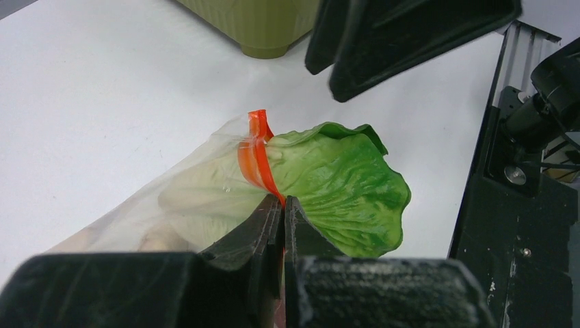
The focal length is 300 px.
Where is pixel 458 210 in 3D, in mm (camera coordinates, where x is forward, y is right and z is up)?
(370, 206, -54)

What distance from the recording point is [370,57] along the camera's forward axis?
134 mm

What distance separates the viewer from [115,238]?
1.002ft

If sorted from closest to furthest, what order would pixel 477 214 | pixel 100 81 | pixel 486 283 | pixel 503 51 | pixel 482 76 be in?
pixel 486 283
pixel 477 214
pixel 100 81
pixel 482 76
pixel 503 51

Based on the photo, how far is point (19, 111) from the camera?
36.5 centimetres

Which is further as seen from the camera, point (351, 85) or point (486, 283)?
point (486, 283)

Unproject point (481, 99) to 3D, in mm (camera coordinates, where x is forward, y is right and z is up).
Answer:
(474, 303, 110)

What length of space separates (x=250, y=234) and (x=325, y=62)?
16.3 cm

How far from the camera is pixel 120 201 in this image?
1.068ft

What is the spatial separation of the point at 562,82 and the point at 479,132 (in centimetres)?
11.9

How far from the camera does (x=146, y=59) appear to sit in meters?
0.431

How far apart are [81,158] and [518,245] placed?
1.739ft

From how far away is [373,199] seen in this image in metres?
0.184

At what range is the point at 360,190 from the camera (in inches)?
7.32

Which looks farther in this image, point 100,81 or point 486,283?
point 100,81

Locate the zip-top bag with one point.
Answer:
(171, 198)

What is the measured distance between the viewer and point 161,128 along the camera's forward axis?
378mm

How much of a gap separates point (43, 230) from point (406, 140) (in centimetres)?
44.2
